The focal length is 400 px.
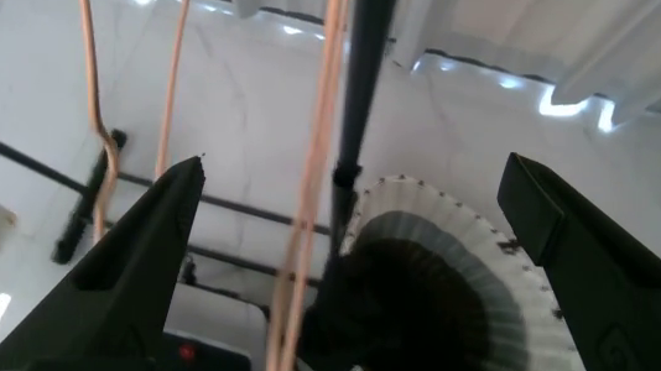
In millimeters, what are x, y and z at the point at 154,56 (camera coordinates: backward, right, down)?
(-1268, -570, -417)

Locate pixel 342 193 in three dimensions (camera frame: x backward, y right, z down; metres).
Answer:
(-0.410, 0.011, 0.008)

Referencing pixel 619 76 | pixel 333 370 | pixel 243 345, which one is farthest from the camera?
pixel 619 76

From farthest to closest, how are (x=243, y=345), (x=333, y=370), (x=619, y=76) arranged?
1. (x=619, y=76)
2. (x=243, y=345)
3. (x=333, y=370)

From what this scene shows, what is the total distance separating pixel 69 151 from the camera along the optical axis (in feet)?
3.832

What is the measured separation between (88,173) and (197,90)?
0.401 meters

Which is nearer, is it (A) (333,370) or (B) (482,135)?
(A) (333,370)

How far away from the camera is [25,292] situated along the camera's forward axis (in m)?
1.045

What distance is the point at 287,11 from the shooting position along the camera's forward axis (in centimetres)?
129.1

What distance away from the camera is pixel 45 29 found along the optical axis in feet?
4.204

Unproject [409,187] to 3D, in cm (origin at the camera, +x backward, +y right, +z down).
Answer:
(-72.8, 14.0, 0.3)

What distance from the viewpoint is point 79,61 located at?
1.251 m

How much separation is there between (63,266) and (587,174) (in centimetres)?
151.5

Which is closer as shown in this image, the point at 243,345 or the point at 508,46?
the point at 243,345

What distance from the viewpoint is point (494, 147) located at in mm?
1213

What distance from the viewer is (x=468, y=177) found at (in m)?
1.185

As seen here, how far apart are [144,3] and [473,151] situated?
1180 mm

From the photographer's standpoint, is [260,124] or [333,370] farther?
[260,124]

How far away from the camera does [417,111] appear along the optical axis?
123.6 cm

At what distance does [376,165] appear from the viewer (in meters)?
1.184

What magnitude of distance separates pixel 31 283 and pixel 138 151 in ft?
1.471

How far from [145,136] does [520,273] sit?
105.4 centimetres

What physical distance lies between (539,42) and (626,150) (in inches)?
17.63
